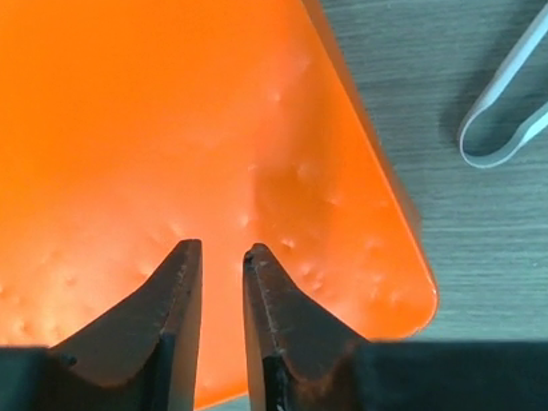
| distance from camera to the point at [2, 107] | 214 millimetres. |
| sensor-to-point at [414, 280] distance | 194 millimetres. |
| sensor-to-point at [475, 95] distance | 245 millimetres. |
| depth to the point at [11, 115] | 214 millimetres. |
